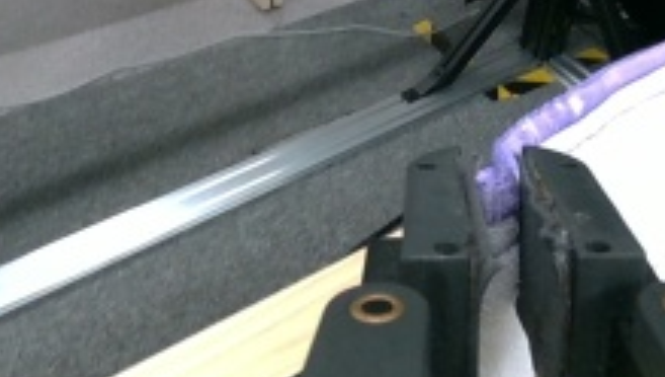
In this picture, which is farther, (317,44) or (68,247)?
(317,44)

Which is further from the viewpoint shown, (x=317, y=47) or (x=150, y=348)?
(x=317, y=47)

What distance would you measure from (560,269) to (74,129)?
1.402 m

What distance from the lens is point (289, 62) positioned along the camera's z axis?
149.1cm

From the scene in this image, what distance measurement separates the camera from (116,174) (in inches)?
50.81

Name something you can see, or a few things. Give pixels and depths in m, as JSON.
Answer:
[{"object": "glossy metal rail", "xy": [132, 232], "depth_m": 1.185}]

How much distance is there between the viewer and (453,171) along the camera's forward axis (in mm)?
105

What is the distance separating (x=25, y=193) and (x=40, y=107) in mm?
226

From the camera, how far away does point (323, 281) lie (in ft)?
1.232

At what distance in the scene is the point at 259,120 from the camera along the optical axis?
1374 mm

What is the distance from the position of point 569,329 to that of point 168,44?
155.9 centimetres

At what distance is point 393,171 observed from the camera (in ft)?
4.170

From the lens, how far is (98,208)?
1243 mm

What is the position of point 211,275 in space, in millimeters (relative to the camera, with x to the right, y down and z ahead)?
(-193, 141, 1140)

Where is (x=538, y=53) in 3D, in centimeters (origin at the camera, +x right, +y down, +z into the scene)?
(46.4, -30.4, 142.1)

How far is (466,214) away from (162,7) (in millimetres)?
1664

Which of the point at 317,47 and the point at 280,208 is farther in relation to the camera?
the point at 317,47

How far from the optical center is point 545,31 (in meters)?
1.373
